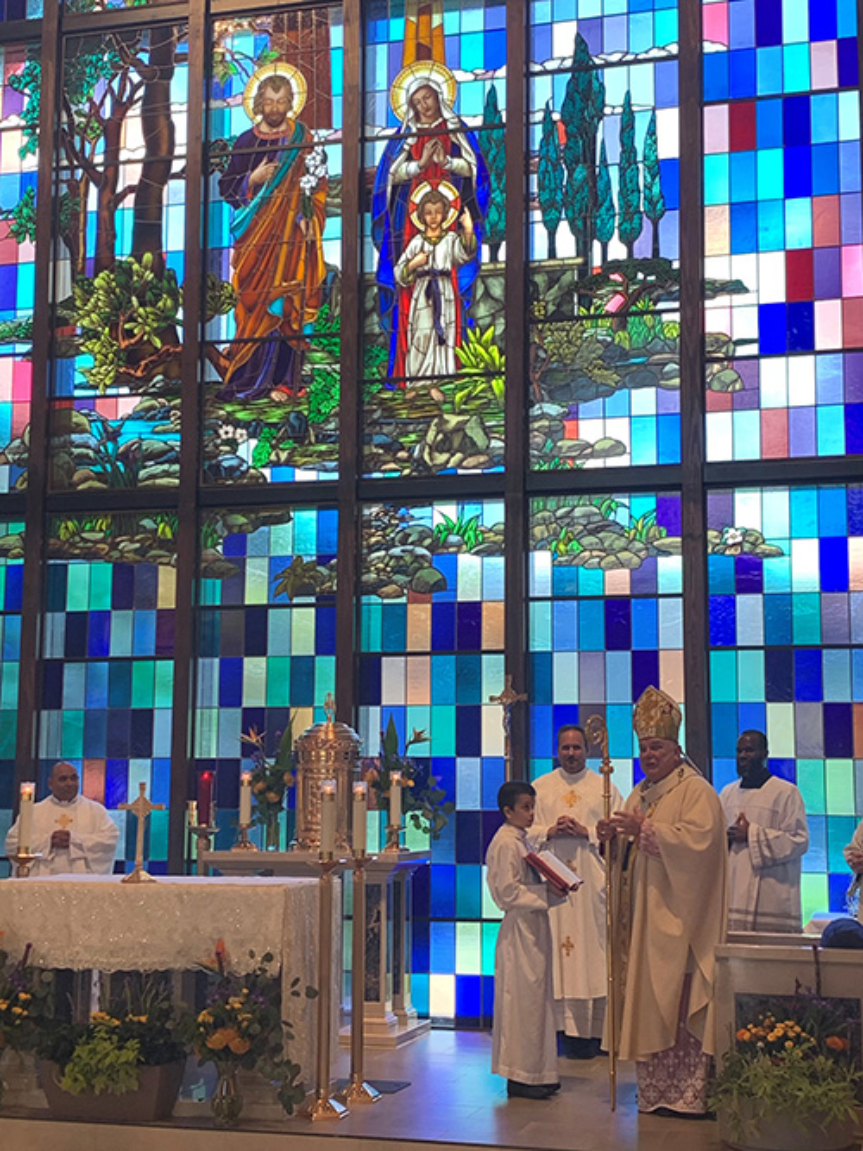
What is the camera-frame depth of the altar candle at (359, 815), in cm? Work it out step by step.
Opposite edges: (359, 781), (358, 859)
Real size across the view ≈ 34.7 cm
Apparent size = sqrt((359 - 358)^2 + (859 - 781)^2) = 78 px
Focal length ≈ 1630 px
Distance = focal length * real size / apparent size = 1630 * 34.7 / 78 = 725.1 cm
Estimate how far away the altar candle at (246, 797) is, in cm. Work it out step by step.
Opposite edges: (246, 771), (244, 828)
Real size across the view ≈ 34.4 cm
Apparent size = sqrt((246 - 244)^2 + (828 - 771)^2) = 57 px
Distance = focal length * real size / apparent size = 1630 * 34.4 / 57 = 983.7 cm
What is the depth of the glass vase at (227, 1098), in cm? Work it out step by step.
Opposite edges: (227, 1062), (227, 1126)
Real size across the view ≈ 26.9 cm
Apparent size = 1126 - 1062 = 64 px
Distance = focal length * real size / apparent size = 1630 * 26.9 / 64 = 685.1 cm
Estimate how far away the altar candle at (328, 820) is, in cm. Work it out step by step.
Opposite edges: (329, 779), (327, 862)
Real size across the view ≈ 36.0 cm
Apparent size = sqrt((329 - 327)^2 + (862 - 779)^2) = 83 px
Distance = focal length * real size / apparent size = 1630 * 36.0 / 83 = 707.0 cm
